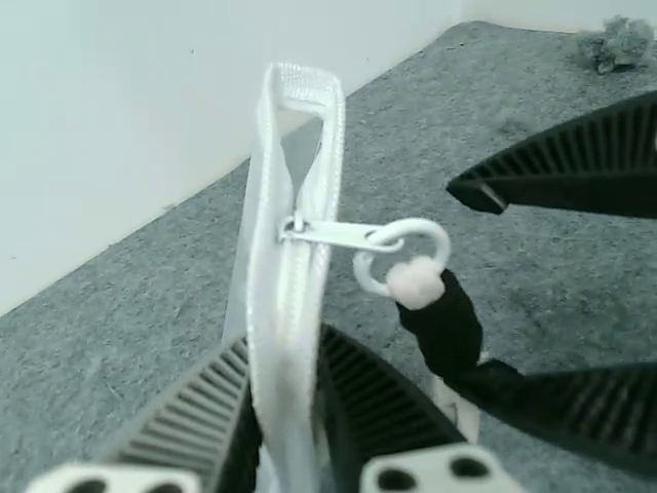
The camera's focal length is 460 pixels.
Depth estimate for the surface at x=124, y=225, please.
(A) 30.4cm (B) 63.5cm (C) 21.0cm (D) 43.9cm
(D) 43.9cm

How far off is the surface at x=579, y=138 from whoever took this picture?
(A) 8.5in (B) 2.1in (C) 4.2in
(C) 4.2in

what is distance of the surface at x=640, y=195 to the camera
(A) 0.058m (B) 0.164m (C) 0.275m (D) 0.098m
(D) 0.098m

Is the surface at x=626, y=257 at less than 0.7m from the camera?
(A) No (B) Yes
(B) Yes

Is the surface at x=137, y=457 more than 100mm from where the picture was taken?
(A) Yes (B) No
(B) No

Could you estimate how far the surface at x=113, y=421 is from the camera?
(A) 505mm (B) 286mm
(B) 286mm

